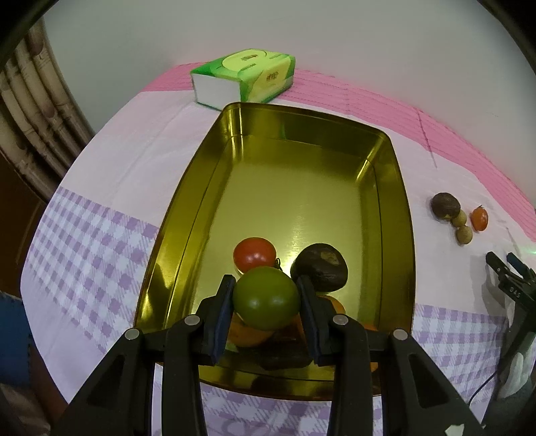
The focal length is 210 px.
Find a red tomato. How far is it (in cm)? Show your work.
Position in the image: (255, 254)
Edges: (233, 258), (275, 249)
Apparent size = √((275 − 233)² + (258 − 249)²) = 43 px
Real size ≈ 3.1 cm
Distance from the camera = focal length × real size ÷ apparent size = 210 × 3.1 ÷ 43 = 15.1 cm
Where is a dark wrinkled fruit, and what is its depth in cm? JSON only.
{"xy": [320, 267], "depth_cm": 13.6}
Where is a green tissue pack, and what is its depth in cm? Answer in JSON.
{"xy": [245, 79], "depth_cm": 19.7}
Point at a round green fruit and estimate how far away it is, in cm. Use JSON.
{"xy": [265, 297], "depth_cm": 9.4}
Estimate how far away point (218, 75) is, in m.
0.202
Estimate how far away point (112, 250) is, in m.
0.164
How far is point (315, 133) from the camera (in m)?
0.206
